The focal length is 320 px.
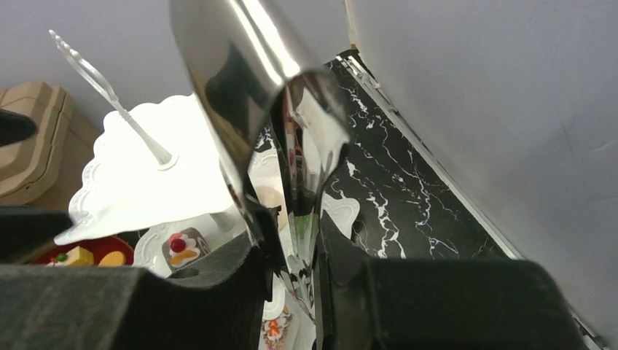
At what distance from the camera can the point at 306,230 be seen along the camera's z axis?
101 mm

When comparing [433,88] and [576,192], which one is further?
[433,88]

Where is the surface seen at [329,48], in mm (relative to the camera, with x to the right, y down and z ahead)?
(44, -294, 716)

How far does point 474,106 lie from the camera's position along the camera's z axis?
0.370 m

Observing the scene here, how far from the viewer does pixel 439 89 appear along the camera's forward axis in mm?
432

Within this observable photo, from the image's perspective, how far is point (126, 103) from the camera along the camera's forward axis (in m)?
0.645

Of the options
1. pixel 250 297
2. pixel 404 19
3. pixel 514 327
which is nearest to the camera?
pixel 514 327

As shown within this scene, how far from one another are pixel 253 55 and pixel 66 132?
2.001 ft

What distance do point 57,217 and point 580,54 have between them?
13.24 inches

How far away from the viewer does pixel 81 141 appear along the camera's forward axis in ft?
1.880

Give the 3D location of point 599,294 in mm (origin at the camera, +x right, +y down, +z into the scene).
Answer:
(295, 118, 318)

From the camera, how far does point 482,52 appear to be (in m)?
0.315

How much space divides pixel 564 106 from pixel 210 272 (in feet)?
0.985

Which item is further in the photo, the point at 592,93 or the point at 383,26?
the point at 383,26

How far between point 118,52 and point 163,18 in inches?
4.22

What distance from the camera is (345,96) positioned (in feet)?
2.111

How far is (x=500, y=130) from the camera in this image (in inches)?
13.54

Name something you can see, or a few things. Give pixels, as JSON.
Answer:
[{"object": "shiny metal utensil", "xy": [248, 65]}]
